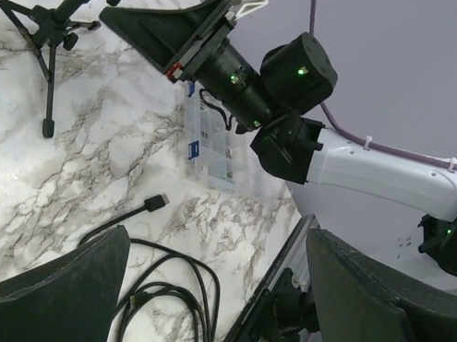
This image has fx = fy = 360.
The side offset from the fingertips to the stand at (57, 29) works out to 7.7 inches to the left.
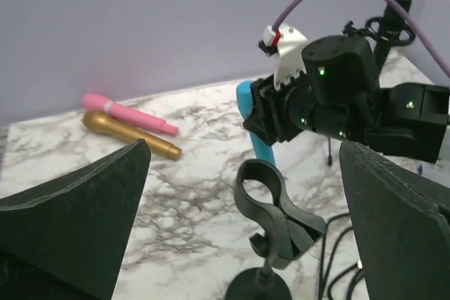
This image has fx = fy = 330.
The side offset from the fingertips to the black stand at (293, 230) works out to 1.4 inches to the right.
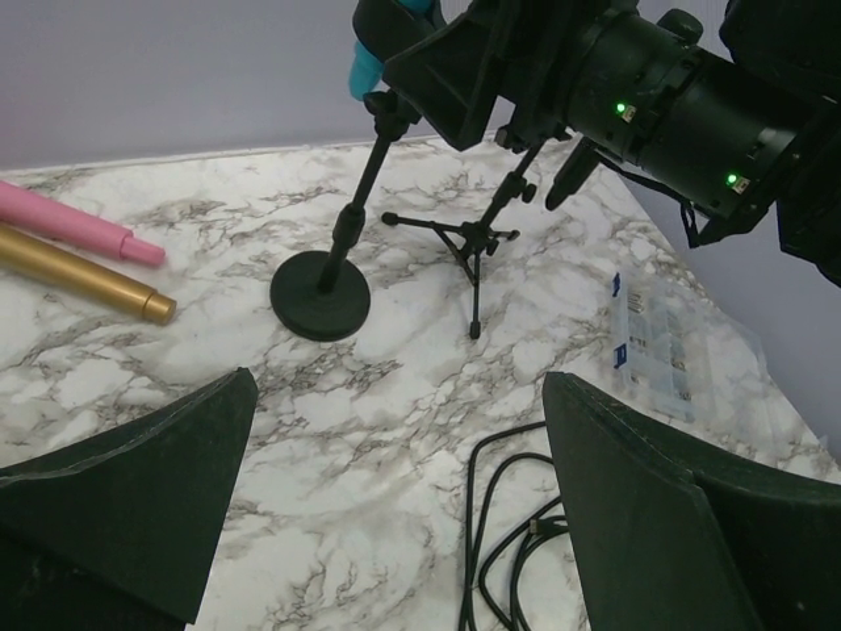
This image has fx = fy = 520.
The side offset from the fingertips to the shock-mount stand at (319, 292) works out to 4.2 inches to the left.
